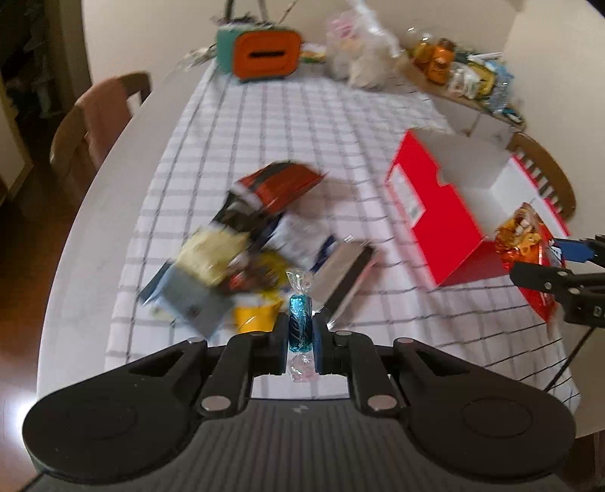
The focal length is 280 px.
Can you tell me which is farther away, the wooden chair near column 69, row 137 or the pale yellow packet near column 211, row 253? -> The wooden chair.
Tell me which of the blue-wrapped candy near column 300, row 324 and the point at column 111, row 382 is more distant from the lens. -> The blue-wrapped candy near column 300, row 324.
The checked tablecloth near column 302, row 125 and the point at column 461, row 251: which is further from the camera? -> The checked tablecloth near column 302, row 125.
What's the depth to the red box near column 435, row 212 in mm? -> About 329 mm.
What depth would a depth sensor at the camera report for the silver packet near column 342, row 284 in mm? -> About 302 mm.
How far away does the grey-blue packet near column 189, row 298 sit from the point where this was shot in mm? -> About 257 mm.
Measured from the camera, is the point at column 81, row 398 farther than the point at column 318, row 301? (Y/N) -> N.
